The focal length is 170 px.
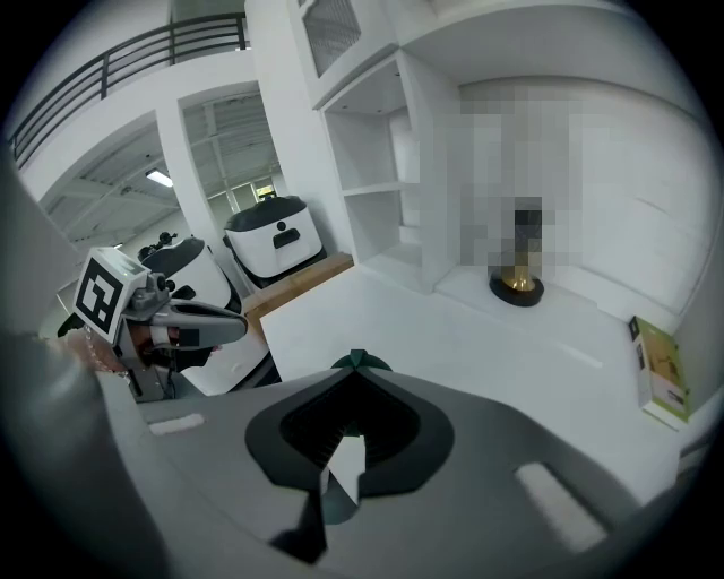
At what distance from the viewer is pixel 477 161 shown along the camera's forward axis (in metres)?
0.332

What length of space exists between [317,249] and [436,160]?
3.091ft

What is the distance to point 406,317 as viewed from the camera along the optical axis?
1.180 feet

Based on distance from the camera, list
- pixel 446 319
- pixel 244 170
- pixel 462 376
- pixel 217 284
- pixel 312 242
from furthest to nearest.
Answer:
pixel 244 170
pixel 312 242
pixel 217 284
pixel 446 319
pixel 462 376

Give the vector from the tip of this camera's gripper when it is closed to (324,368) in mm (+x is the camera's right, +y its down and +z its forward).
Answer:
(-54, 102, 188)

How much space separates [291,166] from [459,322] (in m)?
1.574

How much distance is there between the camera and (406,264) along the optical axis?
525 mm

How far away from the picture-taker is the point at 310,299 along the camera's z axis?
19.43 inches

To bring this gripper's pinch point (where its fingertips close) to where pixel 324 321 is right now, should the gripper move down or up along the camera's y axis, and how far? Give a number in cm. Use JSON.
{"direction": "down", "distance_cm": 3.7}

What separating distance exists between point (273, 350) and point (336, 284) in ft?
0.874

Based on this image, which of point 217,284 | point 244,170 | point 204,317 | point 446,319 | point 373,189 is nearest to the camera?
point 204,317

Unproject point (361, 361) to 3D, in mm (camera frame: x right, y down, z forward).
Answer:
(3, 56, 119)

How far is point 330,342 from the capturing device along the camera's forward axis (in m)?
0.345

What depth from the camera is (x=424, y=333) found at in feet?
1.031

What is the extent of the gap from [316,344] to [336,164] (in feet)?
1.528

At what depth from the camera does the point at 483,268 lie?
41.5 centimetres

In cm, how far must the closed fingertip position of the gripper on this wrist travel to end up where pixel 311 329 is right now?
30.2

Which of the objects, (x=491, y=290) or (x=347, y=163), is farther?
(x=347, y=163)

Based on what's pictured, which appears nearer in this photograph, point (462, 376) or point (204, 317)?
point (204, 317)

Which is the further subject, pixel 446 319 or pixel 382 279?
pixel 382 279

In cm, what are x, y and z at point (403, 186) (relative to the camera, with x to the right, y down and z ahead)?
(8.9, -19.1, 29.9)

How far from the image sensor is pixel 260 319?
0.460m

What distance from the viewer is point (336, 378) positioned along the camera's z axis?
0.090 m

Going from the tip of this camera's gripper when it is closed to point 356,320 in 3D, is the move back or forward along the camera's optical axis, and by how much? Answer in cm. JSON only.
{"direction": "forward", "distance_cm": 27.7}

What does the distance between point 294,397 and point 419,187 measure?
337 millimetres

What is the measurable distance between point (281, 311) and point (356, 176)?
45.9 cm

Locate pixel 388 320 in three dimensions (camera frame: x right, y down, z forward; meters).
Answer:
(0.068, 0.079, 0.364)
